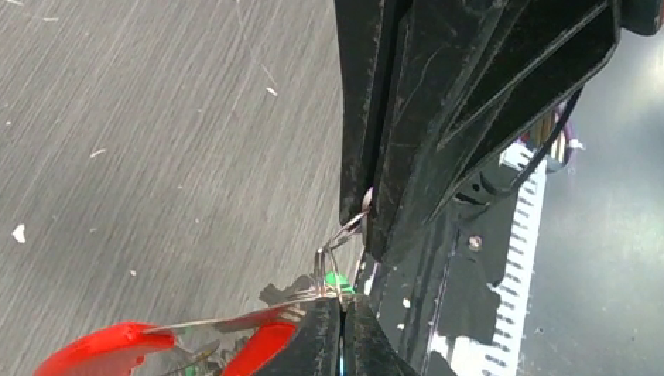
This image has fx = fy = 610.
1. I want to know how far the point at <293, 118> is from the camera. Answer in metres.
0.428 m
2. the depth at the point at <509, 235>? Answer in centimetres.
45.1 cm
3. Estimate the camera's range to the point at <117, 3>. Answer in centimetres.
41.6 cm
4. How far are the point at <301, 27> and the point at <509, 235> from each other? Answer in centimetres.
21.8 cm
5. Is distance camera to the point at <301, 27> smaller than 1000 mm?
yes
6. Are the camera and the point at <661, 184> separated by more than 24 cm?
yes
